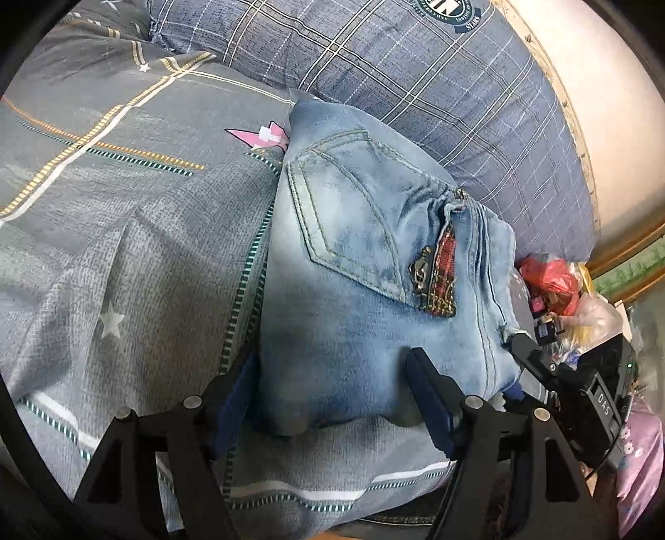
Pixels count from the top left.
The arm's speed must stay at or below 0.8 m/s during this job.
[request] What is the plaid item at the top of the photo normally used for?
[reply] It is a pillow, normally used to rest the head on.
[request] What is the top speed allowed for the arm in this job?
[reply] The arm may move at up to 0.8 m/s.
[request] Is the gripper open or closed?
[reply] The gripper is open, with its two jaws spread apart.
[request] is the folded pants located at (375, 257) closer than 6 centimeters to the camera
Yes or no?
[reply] No.
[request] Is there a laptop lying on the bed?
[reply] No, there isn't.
